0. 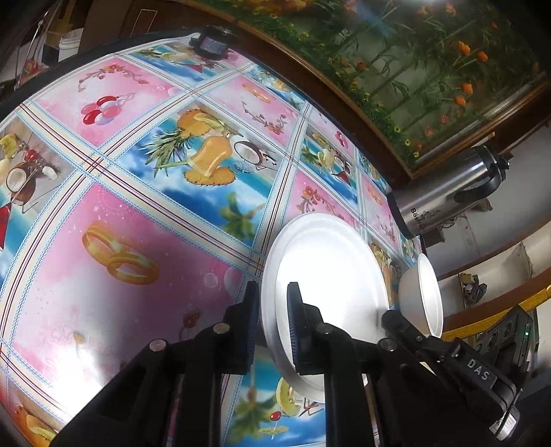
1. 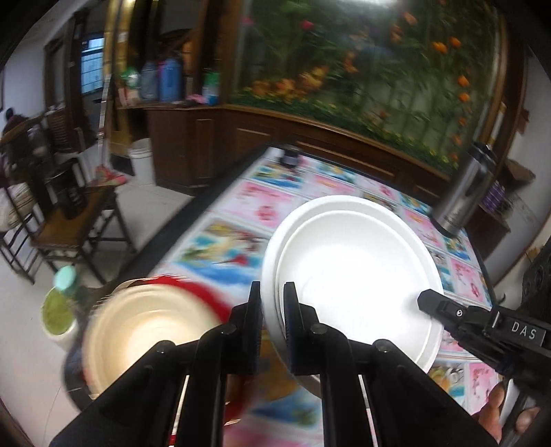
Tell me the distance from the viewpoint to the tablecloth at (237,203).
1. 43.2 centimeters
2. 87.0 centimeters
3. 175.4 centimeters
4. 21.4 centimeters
1
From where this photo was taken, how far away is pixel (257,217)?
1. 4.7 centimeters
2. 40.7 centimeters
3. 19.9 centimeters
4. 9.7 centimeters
2
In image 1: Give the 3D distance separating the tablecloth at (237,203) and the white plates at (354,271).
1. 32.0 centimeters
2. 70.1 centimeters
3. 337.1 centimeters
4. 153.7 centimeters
1
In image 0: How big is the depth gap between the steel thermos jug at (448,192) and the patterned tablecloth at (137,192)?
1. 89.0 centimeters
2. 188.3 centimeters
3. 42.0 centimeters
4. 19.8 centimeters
4
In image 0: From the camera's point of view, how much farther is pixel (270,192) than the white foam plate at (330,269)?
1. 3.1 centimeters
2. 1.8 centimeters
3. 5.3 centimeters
1
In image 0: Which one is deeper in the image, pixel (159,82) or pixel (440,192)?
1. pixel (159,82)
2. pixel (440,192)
2
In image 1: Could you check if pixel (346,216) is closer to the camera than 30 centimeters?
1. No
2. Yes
2
